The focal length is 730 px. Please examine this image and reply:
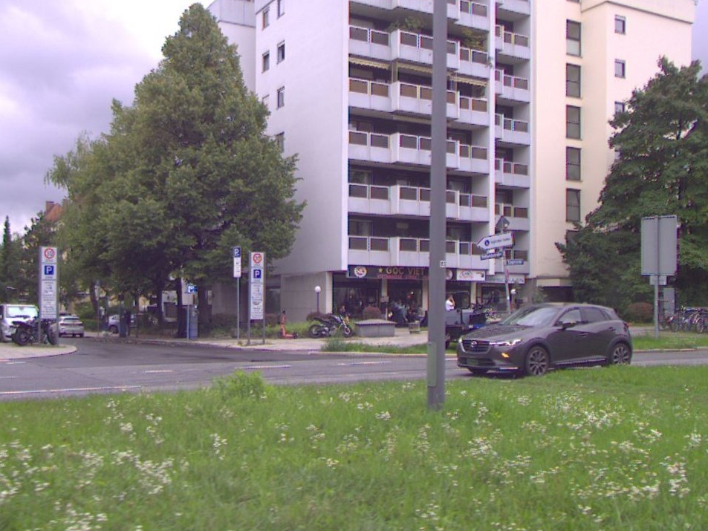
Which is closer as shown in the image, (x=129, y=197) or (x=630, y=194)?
(x=129, y=197)

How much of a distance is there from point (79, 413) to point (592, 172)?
50.7m

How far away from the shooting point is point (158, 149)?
37795 mm

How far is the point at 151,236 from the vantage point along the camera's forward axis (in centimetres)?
3483

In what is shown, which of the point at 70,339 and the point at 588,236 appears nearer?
the point at 70,339

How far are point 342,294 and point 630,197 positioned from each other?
18267mm

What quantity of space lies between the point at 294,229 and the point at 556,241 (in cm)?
1698

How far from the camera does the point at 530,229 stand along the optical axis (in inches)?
2057

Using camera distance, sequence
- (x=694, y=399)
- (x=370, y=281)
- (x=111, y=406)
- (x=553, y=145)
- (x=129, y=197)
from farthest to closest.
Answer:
1. (x=553, y=145)
2. (x=370, y=281)
3. (x=129, y=197)
4. (x=694, y=399)
5. (x=111, y=406)

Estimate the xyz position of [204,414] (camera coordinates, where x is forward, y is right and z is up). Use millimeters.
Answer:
(7413, -1551, -1488)

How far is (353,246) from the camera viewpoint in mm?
40936

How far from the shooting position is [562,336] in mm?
16228

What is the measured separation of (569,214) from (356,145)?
67.5ft

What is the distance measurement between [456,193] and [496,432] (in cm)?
3956

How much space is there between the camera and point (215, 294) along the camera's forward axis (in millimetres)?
50173

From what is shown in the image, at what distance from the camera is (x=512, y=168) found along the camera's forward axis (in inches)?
2040

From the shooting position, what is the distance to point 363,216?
143 feet

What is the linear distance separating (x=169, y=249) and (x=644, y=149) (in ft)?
108

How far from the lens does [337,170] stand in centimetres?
4062

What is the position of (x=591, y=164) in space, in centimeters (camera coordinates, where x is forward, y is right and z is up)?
(5386, 1605, 662)

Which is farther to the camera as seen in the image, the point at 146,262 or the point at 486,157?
the point at 486,157

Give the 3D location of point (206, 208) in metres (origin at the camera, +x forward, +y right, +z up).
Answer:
(36.54, -7.49, 2.79)

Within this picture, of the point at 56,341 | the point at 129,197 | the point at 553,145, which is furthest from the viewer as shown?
the point at 553,145
